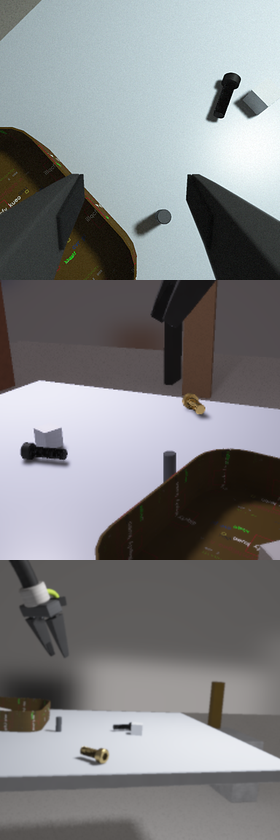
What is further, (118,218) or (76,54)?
(76,54)

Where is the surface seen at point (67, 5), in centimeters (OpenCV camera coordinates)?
(-12.0, -22.4, 41.3)

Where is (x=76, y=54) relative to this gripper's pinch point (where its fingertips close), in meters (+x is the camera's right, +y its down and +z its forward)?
(-0.096, -0.157, 0.258)

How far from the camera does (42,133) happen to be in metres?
0.35

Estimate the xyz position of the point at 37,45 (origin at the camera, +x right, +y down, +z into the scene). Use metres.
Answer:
(-0.161, -0.148, 0.391)

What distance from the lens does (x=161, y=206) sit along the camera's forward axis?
32.3cm

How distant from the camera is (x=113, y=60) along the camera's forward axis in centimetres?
38.4

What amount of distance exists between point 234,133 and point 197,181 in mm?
263

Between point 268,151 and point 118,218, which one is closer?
point 118,218

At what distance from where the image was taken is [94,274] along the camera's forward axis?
298 millimetres

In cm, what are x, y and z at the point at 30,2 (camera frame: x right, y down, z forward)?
(-56.3, -70.7, 127.6)

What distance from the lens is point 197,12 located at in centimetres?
41.0

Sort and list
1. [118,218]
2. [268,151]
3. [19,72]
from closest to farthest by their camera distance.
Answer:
[118,218] → [268,151] → [19,72]

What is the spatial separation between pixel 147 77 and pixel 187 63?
2.62 inches

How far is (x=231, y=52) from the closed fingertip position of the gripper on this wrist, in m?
0.34

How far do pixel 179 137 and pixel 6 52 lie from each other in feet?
0.98

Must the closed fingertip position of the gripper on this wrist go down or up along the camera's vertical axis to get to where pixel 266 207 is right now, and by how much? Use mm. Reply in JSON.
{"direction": "down", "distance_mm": 64}

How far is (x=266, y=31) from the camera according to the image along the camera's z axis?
400 millimetres

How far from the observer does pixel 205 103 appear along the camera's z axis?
36.4 centimetres

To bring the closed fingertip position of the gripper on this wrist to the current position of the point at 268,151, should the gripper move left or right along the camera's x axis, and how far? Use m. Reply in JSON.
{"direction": "right", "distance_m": 0.181}

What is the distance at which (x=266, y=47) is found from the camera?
1.284 ft

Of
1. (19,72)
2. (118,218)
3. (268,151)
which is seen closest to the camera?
(118,218)

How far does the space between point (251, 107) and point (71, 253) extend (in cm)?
31.3

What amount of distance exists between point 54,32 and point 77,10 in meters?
0.06

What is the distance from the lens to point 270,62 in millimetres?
384

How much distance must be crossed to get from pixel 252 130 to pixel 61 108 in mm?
276
